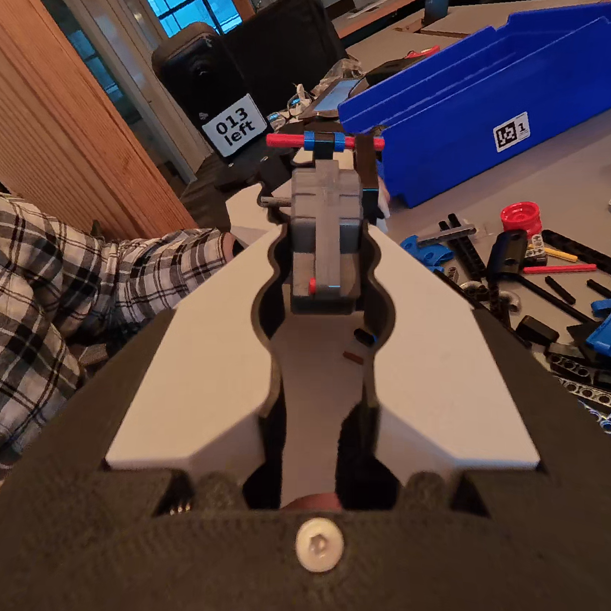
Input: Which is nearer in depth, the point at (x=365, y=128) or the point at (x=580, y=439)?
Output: the point at (x=580, y=439)
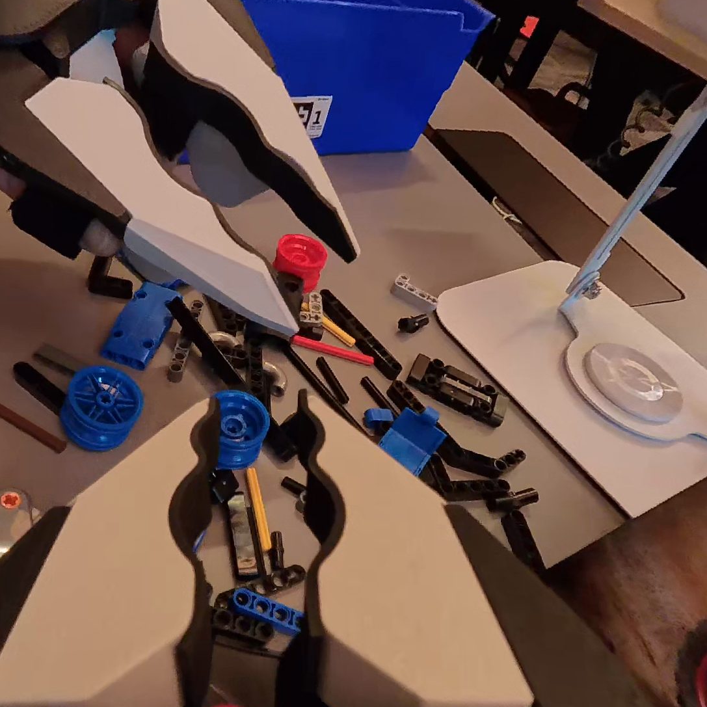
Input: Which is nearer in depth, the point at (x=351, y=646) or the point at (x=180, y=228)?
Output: the point at (x=351, y=646)
